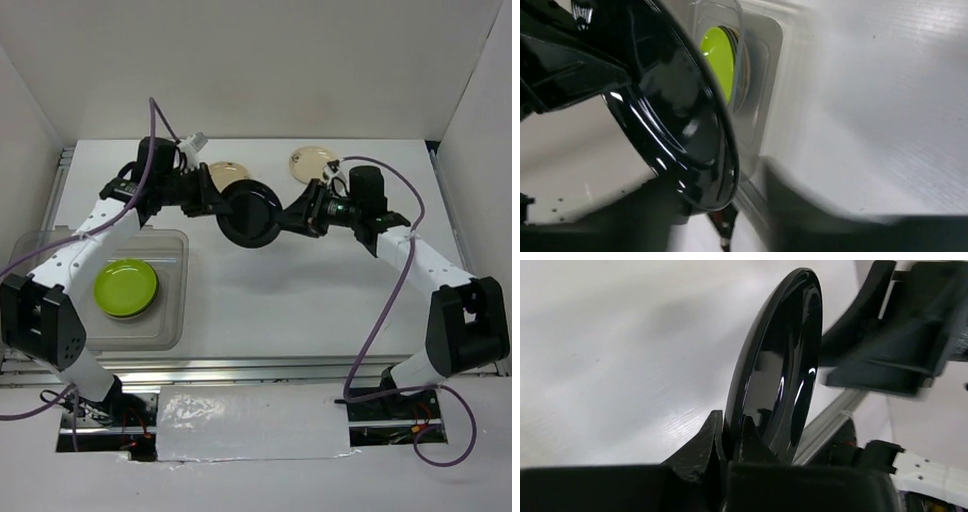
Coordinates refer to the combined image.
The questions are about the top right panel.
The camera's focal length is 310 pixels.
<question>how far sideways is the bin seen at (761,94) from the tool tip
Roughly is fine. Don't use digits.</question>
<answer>forty-eight millimetres right</answer>
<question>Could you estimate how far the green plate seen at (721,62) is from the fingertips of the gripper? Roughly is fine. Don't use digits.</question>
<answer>three hundred ninety-one millimetres</answer>
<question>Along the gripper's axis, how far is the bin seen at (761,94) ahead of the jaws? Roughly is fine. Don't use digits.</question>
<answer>two hundred sixty millimetres</answer>
